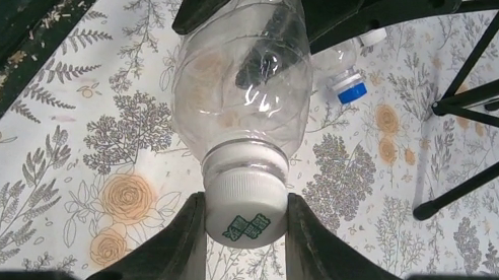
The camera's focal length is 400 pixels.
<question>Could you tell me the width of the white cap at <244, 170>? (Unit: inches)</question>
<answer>roughly 1.1in</answer>
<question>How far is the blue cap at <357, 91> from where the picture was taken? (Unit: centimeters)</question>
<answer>roughly 41.5cm</answer>
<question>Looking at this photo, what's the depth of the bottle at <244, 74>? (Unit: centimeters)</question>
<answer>roughly 15.1cm</answer>
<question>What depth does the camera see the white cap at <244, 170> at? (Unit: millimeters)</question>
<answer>roughly 130mm</answer>
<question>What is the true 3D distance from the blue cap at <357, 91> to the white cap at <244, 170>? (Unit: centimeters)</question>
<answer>roughly 31.4cm</answer>
